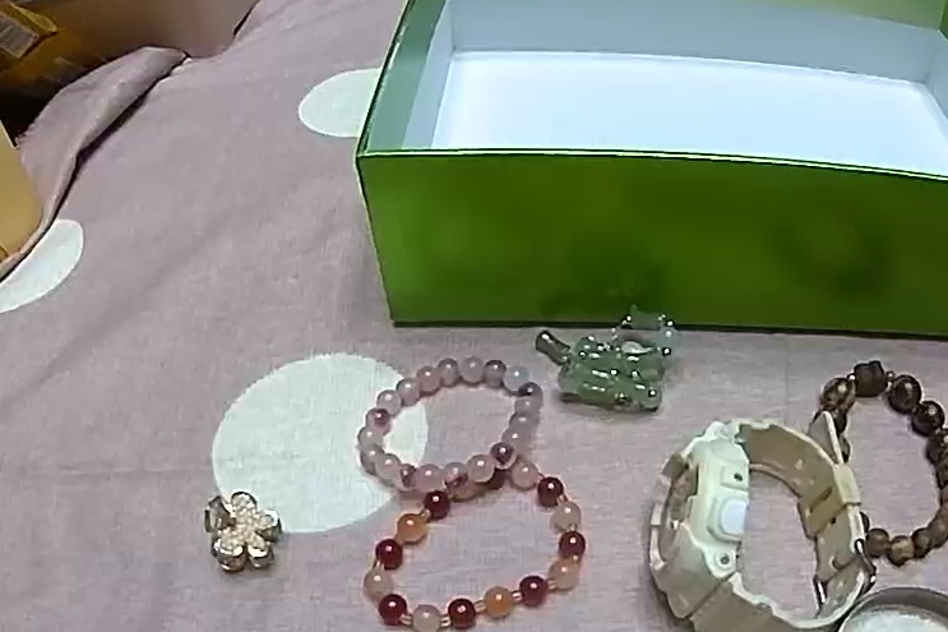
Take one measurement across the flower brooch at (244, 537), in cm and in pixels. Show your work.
True size: about 2.4 cm
Edges: (238, 490), (249, 570)
Size in the image = sqrt((249 - 238)^2 + (570 - 490)^2) = 81 px
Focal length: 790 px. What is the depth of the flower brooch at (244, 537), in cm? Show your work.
Depth = focal length * true size / size in the image = 790 * 2.4 / 81 = 23.4 cm
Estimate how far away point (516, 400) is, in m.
0.253
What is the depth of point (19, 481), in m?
0.241
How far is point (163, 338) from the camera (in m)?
0.278
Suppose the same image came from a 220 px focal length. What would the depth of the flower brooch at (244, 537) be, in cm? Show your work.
Depth = focal length * true size / size in the image = 220 * 2.4 / 81 = 6.5 cm
